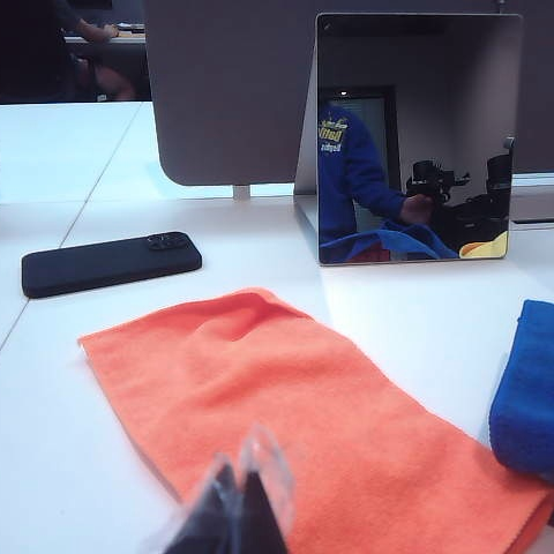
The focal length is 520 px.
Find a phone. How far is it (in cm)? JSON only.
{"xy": [105, 264], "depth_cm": 50.0}
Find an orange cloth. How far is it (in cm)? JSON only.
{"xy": [391, 479], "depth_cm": 27.2}
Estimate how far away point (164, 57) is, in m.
0.601
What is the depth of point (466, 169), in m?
0.519
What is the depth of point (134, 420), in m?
0.322
